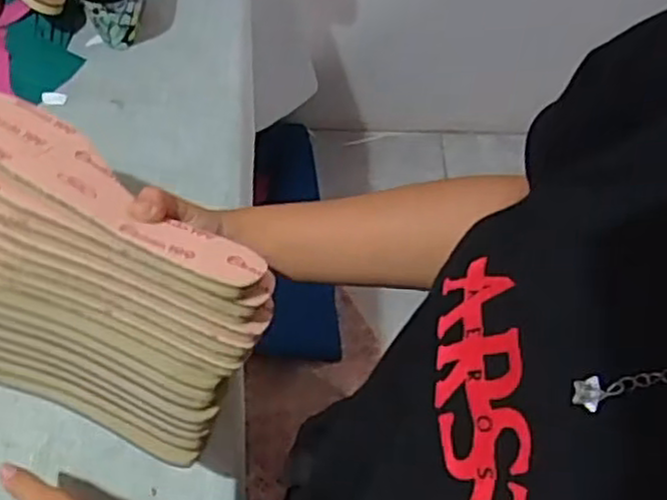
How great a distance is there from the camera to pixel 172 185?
2.173ft

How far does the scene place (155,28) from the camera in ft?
2.39

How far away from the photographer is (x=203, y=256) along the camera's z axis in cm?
41.5

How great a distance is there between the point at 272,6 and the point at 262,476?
0.76 meters

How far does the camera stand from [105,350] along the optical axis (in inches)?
17.26

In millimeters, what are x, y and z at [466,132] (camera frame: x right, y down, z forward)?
(280, -254, 1602)

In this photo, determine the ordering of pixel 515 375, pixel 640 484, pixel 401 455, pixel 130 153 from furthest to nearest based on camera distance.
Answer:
pixel 130 153 > pixel 401 455 > pixel 515 375 > pixel 640 484

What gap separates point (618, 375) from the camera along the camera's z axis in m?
0.21

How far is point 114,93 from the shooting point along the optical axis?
0.68 meters

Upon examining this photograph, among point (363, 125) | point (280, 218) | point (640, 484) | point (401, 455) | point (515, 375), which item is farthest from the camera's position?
point (363, 125)

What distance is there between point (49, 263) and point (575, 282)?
0.987 feet

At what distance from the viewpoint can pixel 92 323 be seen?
43.2 cm

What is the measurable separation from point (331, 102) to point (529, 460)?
123.2 centimetres

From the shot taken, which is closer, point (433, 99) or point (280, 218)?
point (280, 218)

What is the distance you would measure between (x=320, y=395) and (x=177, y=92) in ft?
2.21

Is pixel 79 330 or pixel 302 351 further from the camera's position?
pixel 302 351

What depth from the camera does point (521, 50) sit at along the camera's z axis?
4.415 ft

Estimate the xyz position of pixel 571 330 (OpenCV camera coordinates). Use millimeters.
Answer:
(70, 24, 230)

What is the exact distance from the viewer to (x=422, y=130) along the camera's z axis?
62.69 inches

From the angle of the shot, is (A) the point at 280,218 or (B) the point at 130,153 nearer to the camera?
(A) the point at 280,218

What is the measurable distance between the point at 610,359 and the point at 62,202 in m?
0.30

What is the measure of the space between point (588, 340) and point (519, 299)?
0.091 feet

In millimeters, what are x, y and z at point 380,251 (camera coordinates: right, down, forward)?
(29, 1, 483)
